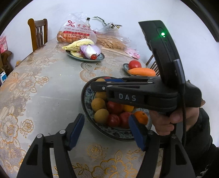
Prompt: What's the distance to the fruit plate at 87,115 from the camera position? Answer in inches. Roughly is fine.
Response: 5 inches

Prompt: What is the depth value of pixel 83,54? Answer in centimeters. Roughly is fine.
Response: 28 centimeters

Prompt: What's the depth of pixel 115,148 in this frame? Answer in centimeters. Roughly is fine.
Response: 12 centimeters

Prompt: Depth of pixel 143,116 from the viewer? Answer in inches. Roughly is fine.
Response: 6 inches

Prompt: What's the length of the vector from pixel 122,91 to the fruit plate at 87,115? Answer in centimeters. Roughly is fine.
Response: 7 centimeters

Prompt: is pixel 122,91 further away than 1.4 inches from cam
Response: yes

